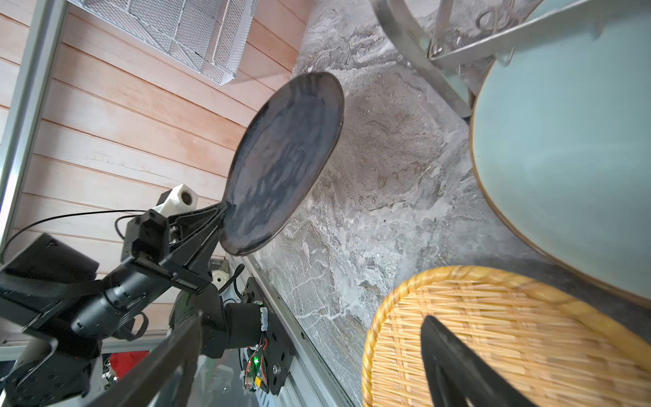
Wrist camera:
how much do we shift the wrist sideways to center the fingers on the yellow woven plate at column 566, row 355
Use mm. Right by 133 mm.
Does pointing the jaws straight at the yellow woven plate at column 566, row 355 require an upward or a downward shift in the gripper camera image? Down.
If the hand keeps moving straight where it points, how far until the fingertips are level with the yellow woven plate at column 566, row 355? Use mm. About 7 mm.
